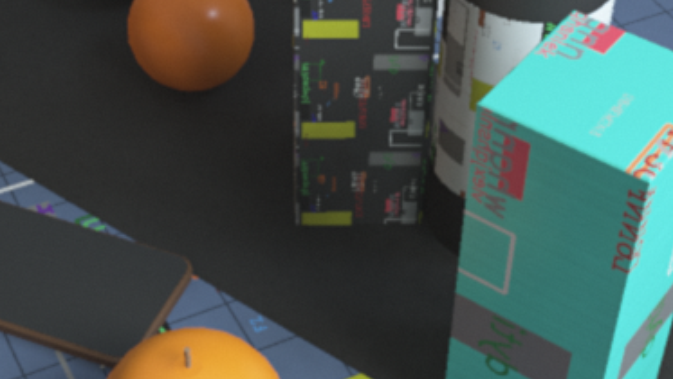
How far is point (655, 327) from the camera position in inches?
23.88

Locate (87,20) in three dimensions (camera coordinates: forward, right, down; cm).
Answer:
(86.4, -14.7, -9.9)

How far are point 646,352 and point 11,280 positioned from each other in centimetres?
30.1

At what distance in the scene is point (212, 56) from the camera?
2.562 feet

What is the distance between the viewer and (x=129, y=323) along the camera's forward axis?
0.680m

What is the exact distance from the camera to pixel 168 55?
30.66 inches

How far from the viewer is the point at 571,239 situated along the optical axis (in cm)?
53.3

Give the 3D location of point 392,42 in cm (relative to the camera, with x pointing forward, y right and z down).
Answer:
(66.3, 2.6, -6.7)

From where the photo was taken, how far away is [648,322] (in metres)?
0.590

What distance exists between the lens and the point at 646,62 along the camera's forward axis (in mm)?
542

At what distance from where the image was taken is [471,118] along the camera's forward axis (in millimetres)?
666

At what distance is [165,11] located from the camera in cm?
77.5

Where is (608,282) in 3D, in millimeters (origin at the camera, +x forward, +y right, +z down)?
(534, 101, 34)
